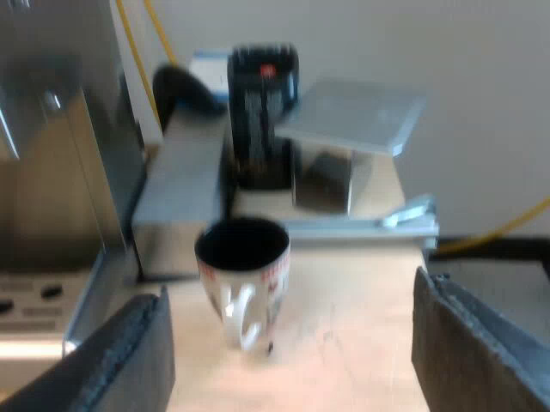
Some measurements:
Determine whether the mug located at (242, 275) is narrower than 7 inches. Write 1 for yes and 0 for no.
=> 1
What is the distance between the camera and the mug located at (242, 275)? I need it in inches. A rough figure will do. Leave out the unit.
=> 16
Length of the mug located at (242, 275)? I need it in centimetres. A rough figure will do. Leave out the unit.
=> 12
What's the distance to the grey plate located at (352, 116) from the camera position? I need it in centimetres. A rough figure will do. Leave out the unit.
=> 59
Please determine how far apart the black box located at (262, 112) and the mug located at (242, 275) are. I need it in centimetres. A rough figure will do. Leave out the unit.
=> 25
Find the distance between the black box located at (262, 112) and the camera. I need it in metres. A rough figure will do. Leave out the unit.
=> 0.60
